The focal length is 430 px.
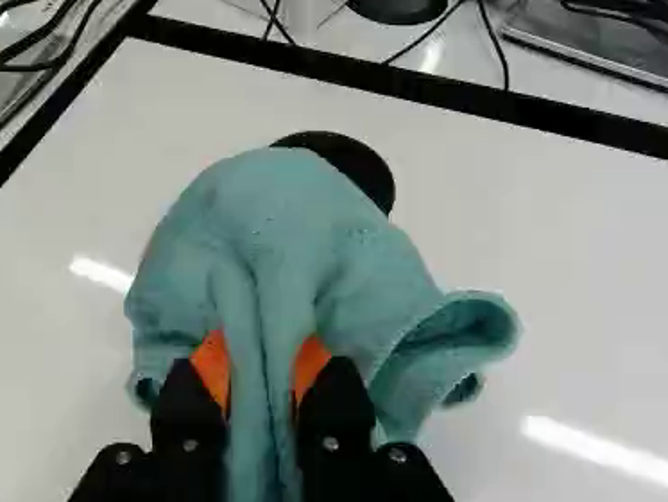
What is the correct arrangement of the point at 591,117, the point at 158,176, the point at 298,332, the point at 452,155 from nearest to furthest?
1. the point at 298,332
2. the point at 158,176
3. the point at 452,155
4. the point at 591,117

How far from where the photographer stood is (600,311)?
252 millimetres

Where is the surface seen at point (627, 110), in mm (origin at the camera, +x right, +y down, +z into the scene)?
(203, -98, 343)

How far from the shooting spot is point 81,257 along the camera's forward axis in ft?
0.71

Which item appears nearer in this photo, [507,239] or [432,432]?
[432,432]

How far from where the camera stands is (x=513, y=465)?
200mm

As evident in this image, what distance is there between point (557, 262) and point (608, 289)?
0.092ft

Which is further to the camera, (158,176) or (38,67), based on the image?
(38,67)

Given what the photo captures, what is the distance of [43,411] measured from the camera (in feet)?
0.57

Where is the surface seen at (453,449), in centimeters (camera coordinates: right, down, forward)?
(5.3, 8.9, 19.9)

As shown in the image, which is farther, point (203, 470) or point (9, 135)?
point (9, 135)

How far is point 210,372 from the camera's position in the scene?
0.12 meters

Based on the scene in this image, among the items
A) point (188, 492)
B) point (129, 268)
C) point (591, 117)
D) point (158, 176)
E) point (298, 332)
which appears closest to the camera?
point (188, 492)

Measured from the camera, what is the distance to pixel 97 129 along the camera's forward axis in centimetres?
26.9

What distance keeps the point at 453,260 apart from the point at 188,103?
0.20 meters

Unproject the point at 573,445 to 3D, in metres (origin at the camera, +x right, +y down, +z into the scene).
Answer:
(0.108, 0.089, 0.210)

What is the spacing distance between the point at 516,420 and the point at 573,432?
0.03m

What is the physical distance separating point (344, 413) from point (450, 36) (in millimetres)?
341

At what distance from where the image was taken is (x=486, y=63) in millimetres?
353

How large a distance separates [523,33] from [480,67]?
0.155ft

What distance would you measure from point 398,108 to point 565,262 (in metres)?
0.15

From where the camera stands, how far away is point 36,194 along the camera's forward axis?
0.23 metres

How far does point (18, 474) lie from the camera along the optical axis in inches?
6.21
